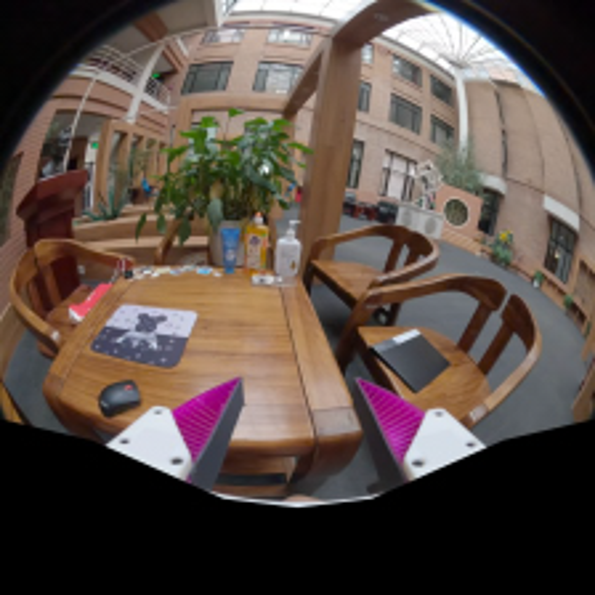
Tell me how far it is between the small dark mouse at 118,397 and the blue cup at 229,245.
Answer: 23.8 inches.
Is it the potted plant at 235,173 or the dark cushion at 413,357 that's closer to the camera?
Answer: The dark cushion.
With the small dark mouse at 118,397 as zero, what's the depth of the wooden table at 227,346?
Answer: 8.1 inches.
Where along the depth axis is the blue cup at 229,245, counting from the camera?
Answer: 29.9 inches.
Could you work out the distance between the dark cushion at 413,357 and the wooden table at 227,346?
Answer: 24.9 inches.
Give me the depth of the spot at pixel 290,431.
Answer: 12.5 inches.
